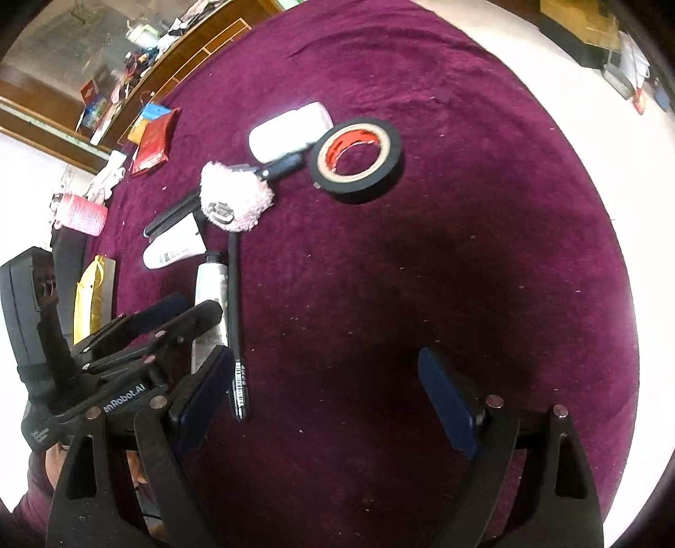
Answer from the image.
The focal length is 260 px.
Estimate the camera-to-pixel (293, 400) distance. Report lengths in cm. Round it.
About 15 cm.

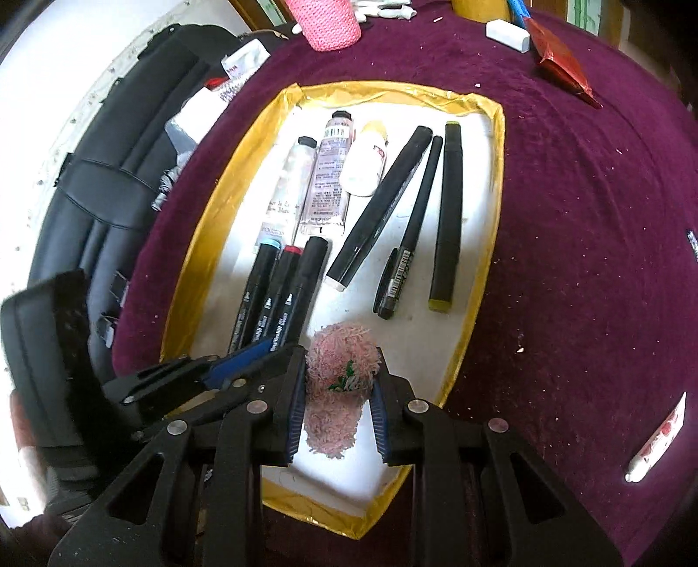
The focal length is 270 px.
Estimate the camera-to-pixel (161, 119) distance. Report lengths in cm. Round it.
About 75 cm.

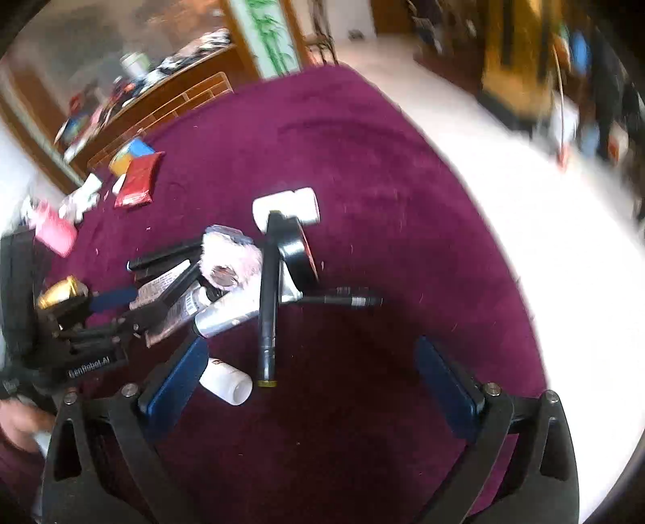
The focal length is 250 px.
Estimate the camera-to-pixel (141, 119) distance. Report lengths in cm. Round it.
About 86 cm.

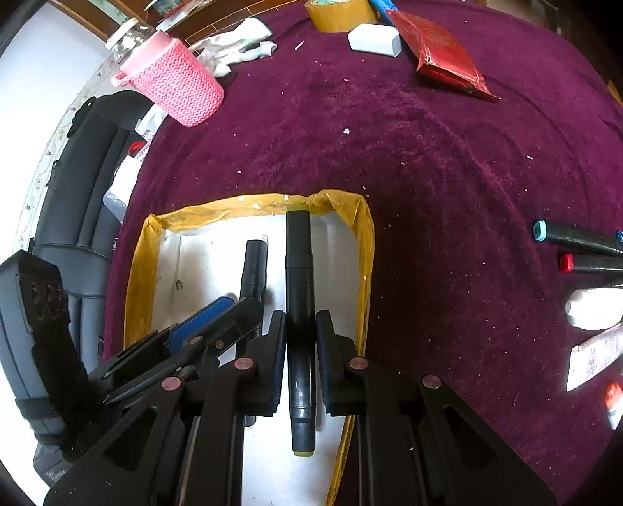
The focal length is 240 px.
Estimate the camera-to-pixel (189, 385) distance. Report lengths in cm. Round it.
About 7 cm.

